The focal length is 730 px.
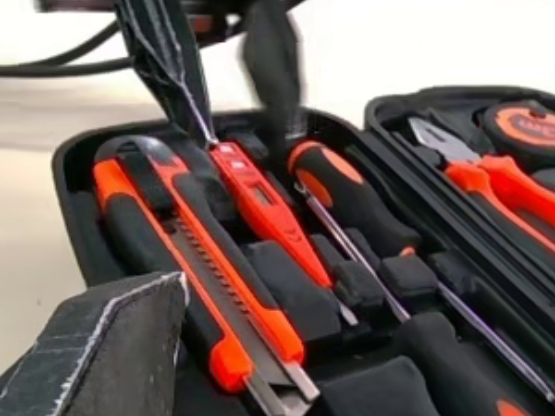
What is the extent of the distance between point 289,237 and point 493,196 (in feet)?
0.310

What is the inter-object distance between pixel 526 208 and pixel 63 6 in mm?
203

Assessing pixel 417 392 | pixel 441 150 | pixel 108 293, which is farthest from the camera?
pixel 441 150

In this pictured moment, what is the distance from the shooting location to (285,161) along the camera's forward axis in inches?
13.23

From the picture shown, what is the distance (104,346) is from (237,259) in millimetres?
176

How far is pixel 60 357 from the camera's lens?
0.069 metres

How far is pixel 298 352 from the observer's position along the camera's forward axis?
221 millimetres

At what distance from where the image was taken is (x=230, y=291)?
0.787ft

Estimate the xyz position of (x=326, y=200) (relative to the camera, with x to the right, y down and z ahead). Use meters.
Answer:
(0.022, -0.003, 0.312)

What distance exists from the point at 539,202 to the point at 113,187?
0.588ft

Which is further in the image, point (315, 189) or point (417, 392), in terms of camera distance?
point (315, 189)

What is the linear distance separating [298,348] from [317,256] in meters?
0.058

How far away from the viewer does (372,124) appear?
35.4 cm

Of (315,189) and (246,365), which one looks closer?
(246,365)

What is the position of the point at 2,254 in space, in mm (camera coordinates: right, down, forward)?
(-104, 18, 295)

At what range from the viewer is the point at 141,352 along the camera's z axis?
0.280 ft

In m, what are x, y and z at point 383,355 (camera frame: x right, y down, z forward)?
(0.037, 0.050, 0.246)

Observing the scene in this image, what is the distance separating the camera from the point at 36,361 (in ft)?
0.229

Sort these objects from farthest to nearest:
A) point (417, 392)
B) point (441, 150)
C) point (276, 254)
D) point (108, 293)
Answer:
point (441, 150), point (276, 254), point (417, 392), point (108, 293)

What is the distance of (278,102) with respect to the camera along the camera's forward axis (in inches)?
10.12

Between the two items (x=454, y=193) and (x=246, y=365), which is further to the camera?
(x=454, y=193)

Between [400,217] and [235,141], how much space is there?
0.084m

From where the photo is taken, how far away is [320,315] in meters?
0.247
